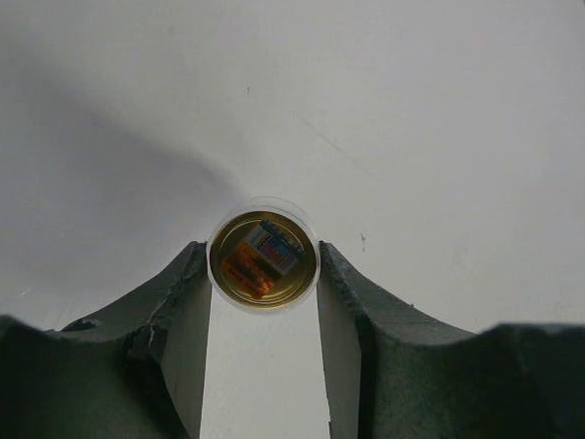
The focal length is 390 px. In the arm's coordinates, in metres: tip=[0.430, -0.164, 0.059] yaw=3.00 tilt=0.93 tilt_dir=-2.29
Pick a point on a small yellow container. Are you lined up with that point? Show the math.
Small yellow container: pixel (264, 263)
Where the gripper would land if it went straight down: (266, 250)
Error right in the picture ≈ -0.009 m
Error up in the picture ≈ -0.001 m
Picture right, in the arm's axes = (cos(yaw), sin(yaw)) = (cos(3.00), sin(3.00)) = (-0.990, 0.141)
Picture up, in the arm's axes = (-sin(yaw), cos(yaw)) = (-0.141, -0.990)
Move = error right × picture right + error up × picture up = -0.009 × (-0.990, 0.141) + (-0.001) × (-0.141, -0.990) = (0.009, 0.000) m
Target = tip + move = (0.430, -0.164) + (0.009, 0.000) = (0.439, -0.164) m
Length of the move = √(0.009² + 0.000²) = 0.009 m
Lined up (within 0.02 m)? 0.009 < 0.02, so yes
